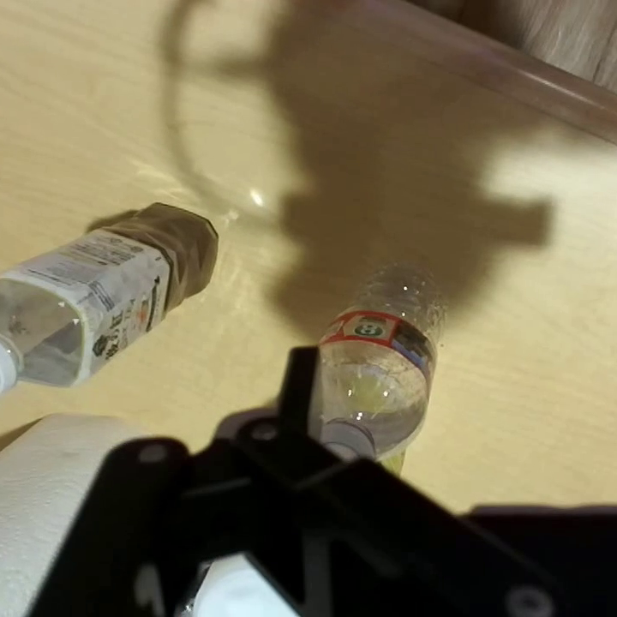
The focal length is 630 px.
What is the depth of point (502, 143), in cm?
40.6
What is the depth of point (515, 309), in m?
0.446
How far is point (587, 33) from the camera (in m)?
1.095
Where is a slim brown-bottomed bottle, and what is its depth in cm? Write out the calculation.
Pixel: (82, 298)
Opposite edges: (44, 254), (97, 369)
Size in the image = sqrt((97 - 44)^2 + (369 - 254)^2) = 127 px
Real size: about 6.7 cm
Distance from the camera = focal length * real size / size in the image = 630 * 6.7 / 127 = 33.2 cm
